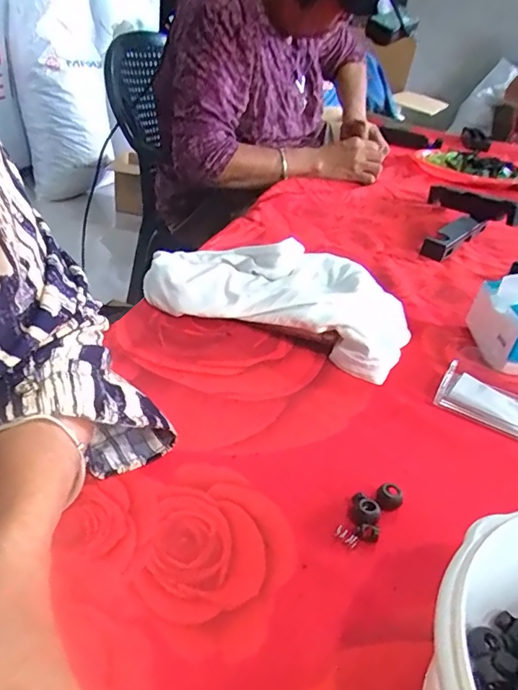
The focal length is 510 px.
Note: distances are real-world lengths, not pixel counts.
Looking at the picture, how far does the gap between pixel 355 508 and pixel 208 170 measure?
0.66 m

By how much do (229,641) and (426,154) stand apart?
43.92 inches

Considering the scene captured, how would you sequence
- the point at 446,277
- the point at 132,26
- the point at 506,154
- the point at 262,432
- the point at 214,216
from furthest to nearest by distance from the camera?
1. the point at 132,26
2. the point at 506,154
3. the point at 214,216
4. the point at 446,277
5. the point at 262,432

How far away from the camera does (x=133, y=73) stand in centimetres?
96.1

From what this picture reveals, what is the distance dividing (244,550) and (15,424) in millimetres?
134

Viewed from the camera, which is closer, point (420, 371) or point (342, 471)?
point (342, 471)

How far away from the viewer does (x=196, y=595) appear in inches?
9.63

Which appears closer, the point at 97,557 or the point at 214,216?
the point at 97,557

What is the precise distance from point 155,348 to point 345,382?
15.6 cm

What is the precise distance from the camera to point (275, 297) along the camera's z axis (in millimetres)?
429

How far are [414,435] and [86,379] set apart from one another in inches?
9.09

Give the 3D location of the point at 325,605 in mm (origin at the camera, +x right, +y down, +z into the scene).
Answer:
(32, 128, 249)

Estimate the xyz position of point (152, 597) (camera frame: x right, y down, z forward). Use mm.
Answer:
(-51, 121, 241)

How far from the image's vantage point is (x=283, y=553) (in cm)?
27.1

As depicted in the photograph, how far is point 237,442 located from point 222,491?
0.144 ft

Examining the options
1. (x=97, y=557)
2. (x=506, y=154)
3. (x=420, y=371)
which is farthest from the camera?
(x=506, y=154)

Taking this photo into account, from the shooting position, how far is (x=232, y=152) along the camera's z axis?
82.6cm

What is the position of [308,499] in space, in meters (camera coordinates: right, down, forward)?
(0.030, 0.092, 0.303)

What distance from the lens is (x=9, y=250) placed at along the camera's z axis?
0.23m

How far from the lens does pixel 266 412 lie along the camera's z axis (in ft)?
1.20

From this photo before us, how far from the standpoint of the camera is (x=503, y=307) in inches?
17.32

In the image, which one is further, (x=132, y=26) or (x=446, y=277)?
(x=132, y=26)

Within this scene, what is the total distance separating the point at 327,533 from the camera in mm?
285
